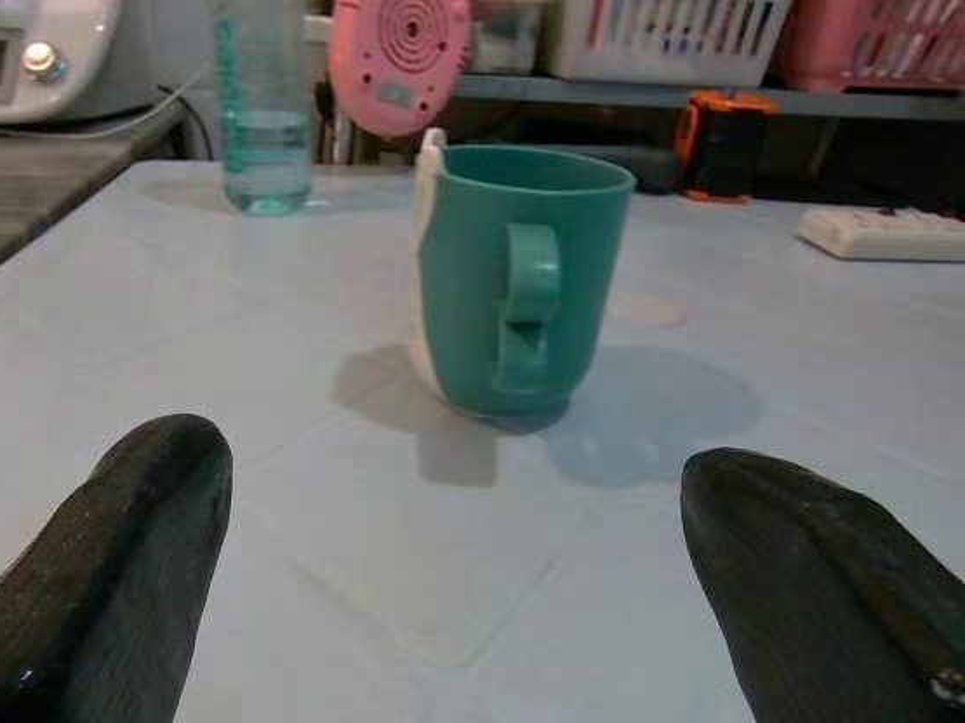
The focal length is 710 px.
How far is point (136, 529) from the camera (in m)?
0.069
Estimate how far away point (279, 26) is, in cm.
47.3
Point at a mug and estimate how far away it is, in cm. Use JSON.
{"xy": [519, 225], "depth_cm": 22.8}
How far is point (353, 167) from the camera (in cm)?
67.1
